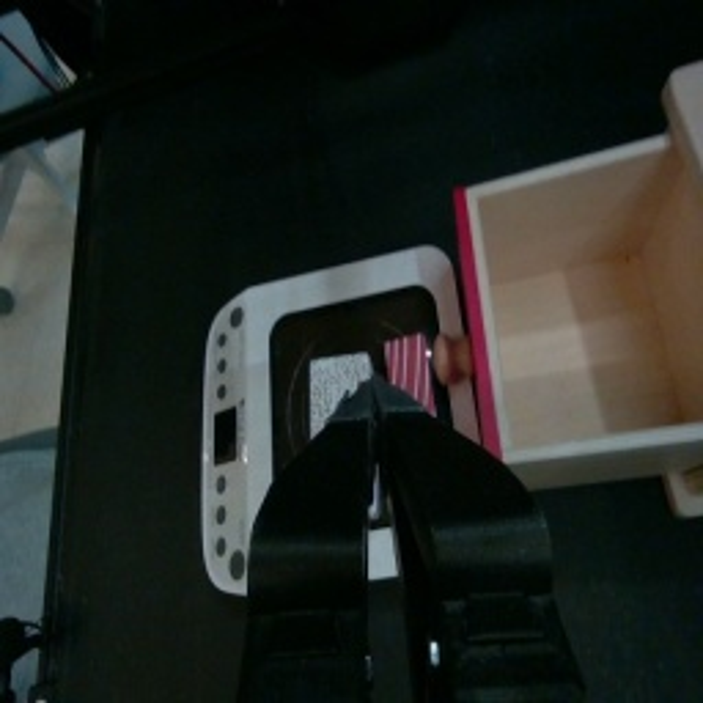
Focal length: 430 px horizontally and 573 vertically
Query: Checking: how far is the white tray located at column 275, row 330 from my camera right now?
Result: approximately 310 mm
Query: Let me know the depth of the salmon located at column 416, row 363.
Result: approximately 274 mm
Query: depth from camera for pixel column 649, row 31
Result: approximately 348 mm
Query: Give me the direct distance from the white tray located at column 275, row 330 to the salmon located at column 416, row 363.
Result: approximately 103 mm
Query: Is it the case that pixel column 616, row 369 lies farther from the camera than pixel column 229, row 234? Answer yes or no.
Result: no
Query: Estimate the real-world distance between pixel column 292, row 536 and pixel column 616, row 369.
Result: approximately 268 mm
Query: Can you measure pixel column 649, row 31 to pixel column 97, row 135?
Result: approximately 506 mm
